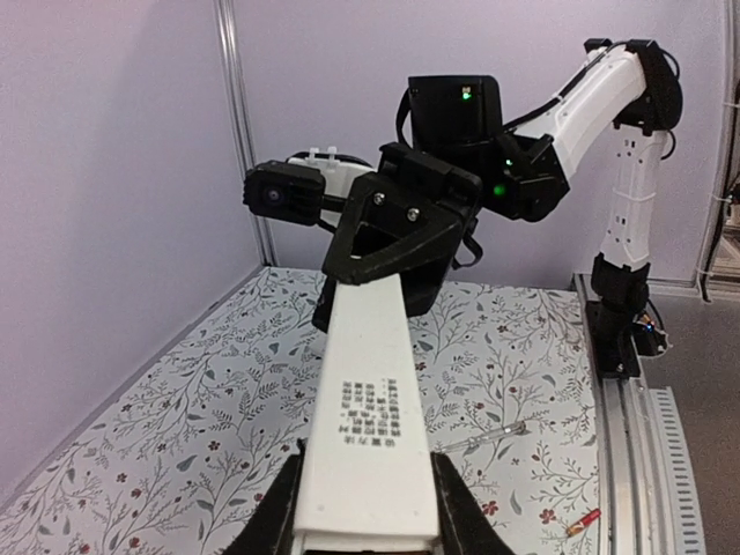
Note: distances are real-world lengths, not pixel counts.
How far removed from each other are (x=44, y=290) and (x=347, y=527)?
0.619 meters

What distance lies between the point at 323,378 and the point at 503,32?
70.4 centimetres

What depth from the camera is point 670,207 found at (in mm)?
598

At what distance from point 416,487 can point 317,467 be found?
2.1cm

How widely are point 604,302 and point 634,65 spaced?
355 millimetres

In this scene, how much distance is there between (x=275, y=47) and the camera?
2.434ft

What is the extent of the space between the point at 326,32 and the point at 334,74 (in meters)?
0.090

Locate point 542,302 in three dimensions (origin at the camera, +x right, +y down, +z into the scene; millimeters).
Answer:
(324, 56, 675)

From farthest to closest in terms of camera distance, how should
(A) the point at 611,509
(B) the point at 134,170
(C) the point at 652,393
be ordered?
(B) the point at 134,170 > (C) the point at 652,393 > (A) the point at 611,509

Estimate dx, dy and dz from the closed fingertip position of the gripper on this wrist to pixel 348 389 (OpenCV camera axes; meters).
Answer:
(-0.005, -0.021, 0.006)

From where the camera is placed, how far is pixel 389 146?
219 mm

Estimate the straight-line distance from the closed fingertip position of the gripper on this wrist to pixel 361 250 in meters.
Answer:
0.156

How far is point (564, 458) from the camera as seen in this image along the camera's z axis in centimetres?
38.5

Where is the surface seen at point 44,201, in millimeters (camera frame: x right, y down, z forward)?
(-478, -105, 446)

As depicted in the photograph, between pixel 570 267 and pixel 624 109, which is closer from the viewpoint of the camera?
pixel 624 109

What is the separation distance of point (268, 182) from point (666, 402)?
55.5 centimetres

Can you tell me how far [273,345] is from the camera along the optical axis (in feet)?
2.148

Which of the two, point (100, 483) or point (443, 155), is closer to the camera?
point (443, 155)

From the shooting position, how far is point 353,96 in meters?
0.740

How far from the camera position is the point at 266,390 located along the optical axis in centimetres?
55.3

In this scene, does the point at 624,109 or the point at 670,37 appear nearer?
the point at 624,109

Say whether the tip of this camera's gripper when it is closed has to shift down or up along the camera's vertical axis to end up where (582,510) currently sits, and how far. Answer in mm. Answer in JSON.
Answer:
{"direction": "down", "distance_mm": 199}

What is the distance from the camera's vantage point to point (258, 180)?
0.808ft

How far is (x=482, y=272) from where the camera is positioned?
822mm

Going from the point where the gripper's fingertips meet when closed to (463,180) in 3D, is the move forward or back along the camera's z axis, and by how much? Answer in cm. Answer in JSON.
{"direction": "forward", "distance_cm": 11.6}

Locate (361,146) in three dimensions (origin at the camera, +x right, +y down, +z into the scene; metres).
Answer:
(-0.010, -0.259, 0.784)

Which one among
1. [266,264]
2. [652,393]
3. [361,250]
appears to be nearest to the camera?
[361,250]
